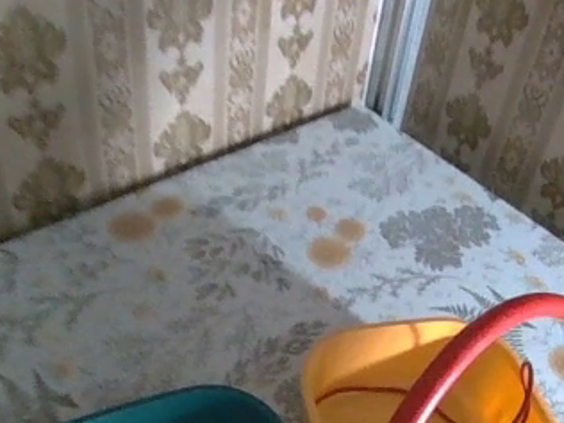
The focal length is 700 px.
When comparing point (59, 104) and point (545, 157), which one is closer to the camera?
point (59, 104)

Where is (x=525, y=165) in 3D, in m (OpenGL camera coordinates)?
(0.275, 0.052, -0.766)

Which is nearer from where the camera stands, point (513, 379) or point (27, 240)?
point (513, 379)

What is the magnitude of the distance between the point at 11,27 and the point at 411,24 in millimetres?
443

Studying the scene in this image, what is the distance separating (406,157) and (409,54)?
140 mm

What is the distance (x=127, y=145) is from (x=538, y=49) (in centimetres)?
42.2

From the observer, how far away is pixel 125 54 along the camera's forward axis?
621mm

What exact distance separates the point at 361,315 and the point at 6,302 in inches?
11.33

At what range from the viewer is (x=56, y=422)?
0.493 metres

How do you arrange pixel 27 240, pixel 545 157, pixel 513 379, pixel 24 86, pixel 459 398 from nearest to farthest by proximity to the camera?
pixel 513 379 → pixel 459 398 → pixel 24 86 → pixel 27 240 → pixel 545 157

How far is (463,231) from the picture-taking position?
0.688m

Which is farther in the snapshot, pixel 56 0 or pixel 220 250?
pixel 220 250

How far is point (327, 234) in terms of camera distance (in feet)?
2.185

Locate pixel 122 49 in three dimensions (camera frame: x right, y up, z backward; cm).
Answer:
(-13.4, 13.8, -61.7)

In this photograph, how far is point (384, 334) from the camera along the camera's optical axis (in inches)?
19.63

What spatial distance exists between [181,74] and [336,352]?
1.049ft

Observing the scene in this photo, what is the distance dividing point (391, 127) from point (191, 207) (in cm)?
27.6

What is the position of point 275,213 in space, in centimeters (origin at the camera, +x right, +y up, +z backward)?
(-0.5, -0.2, -68.5)

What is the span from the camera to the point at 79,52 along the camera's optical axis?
592 millimetres

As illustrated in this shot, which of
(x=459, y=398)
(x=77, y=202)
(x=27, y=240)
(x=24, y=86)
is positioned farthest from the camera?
(x=77, y=202)

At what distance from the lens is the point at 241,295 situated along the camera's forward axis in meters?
0.598

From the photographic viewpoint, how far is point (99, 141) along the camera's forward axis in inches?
25.67

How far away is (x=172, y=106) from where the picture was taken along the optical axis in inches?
27.06
